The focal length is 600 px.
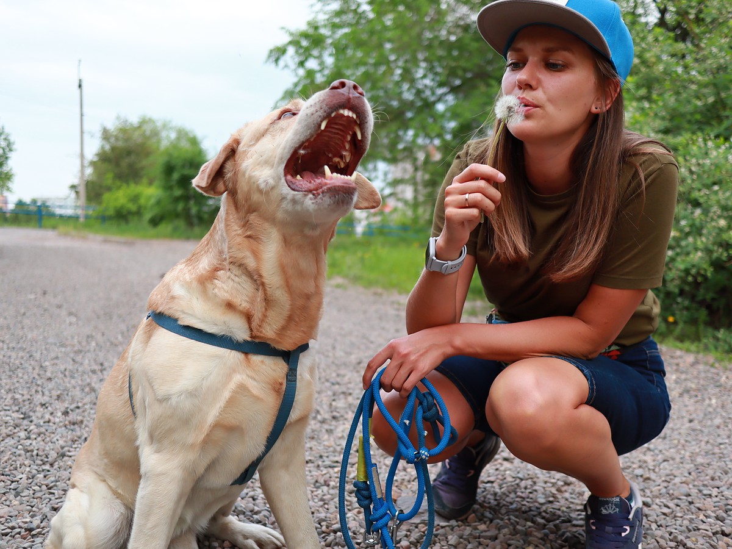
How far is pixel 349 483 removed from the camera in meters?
3.07

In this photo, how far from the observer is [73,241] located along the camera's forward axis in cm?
1783

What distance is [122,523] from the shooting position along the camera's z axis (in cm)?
201

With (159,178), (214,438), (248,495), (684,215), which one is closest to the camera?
(214,438)

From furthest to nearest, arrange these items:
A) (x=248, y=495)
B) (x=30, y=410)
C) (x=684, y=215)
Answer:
(x=684, y=215)
(x=30, y=410)
(x=248, y=495)

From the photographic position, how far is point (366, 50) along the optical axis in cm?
1248

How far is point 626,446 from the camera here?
88.9 inches

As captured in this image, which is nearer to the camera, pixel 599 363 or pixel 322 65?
pixel 599 363

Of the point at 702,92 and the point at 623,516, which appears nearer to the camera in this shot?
the point at 623,516

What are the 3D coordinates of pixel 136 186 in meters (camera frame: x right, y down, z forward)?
(-10.50, -4.00, 27.45)

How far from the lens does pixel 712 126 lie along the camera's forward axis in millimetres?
6766

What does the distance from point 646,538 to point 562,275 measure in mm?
1195

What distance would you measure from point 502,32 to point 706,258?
4772 mm

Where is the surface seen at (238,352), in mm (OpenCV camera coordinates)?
(-398, 243, 1878)

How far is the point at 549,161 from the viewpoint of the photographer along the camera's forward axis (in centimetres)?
225

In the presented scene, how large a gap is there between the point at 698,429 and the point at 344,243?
38.3ft

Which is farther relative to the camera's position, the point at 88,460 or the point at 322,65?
the point at 322,65

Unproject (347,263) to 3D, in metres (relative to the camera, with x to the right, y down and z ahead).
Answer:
(-0.38, -0.22, 12.35)

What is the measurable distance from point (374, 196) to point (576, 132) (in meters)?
0.78

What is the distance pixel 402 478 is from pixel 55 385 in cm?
255

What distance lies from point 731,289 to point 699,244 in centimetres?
93

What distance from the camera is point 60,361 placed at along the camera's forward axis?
187 inches

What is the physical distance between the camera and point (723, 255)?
6.00m
